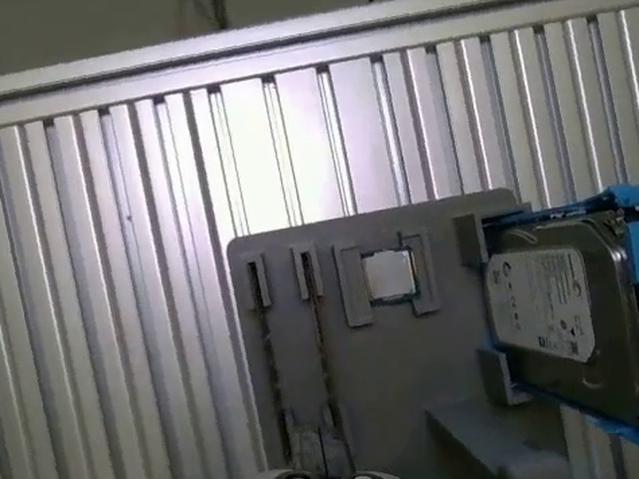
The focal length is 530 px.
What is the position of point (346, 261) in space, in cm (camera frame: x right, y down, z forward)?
(1.8, 1.6, 36.5)

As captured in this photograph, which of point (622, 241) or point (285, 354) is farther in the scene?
point (285, 354)

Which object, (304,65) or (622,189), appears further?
(304,65)

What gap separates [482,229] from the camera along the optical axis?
1.130ft

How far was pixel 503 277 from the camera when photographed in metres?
0.34

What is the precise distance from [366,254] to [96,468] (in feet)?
0.80

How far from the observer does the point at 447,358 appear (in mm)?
375

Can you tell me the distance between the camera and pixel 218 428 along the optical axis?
0.37 meters

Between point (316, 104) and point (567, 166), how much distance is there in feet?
0.61

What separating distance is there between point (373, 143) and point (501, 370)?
0.18 meters

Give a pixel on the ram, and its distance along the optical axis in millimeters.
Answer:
[322,353], 365 millimeters

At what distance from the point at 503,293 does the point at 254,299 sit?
0.525ft

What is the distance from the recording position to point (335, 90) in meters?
0.39

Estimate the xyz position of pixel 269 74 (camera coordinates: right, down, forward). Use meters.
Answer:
(-0.036, -0.116, 0.384)

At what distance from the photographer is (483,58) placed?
0.40 m

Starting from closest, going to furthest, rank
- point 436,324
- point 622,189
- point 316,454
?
point 622,189, point 316,454, point 436,324

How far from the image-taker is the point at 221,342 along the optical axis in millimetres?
370

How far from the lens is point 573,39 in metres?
0.40
